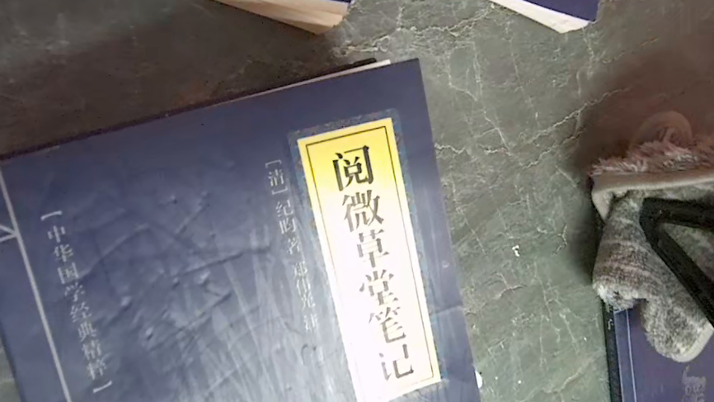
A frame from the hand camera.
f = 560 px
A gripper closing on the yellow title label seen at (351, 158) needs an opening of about 3 cm.
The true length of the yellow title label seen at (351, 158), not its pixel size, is 9 cm.
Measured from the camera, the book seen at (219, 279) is 17 cm away.
